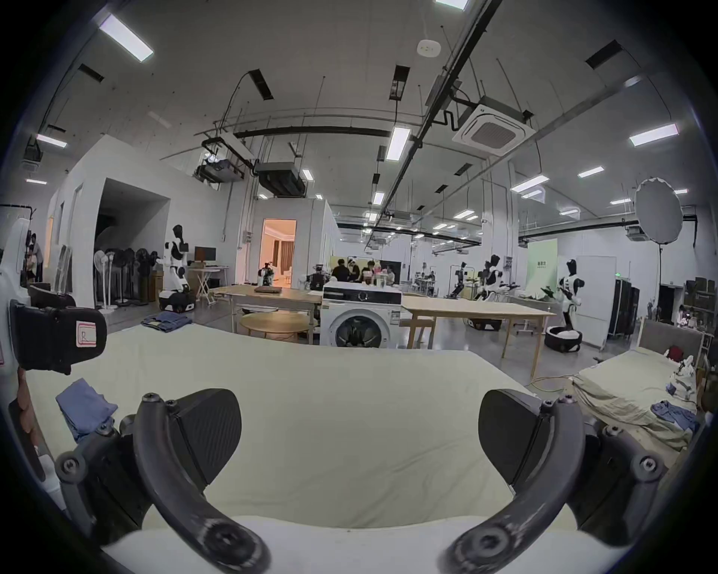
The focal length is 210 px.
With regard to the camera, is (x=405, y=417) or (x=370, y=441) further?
(x=405, y=417)

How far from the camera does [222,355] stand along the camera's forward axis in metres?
0.765

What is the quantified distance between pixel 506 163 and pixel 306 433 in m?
8.396

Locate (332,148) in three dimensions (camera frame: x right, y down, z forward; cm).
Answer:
(-91.6, -482.1, 633.7)

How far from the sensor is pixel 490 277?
372.9 cm

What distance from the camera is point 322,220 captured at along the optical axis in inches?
245.79

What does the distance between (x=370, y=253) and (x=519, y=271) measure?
5377 mm

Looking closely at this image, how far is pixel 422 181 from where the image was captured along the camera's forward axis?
8129 mm

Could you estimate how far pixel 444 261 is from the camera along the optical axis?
7.803 metres

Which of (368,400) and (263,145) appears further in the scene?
(263,145)

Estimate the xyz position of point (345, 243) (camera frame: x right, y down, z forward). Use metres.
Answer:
(-0.548, -1.760, 8.370)

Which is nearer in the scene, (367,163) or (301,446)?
(301,446)

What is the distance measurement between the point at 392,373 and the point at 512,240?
6.875 meters

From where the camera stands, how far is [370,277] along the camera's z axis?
197.3 centimetres

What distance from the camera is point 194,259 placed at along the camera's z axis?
417.5 cm

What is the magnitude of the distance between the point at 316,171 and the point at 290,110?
4.215 metres

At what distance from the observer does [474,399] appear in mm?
610
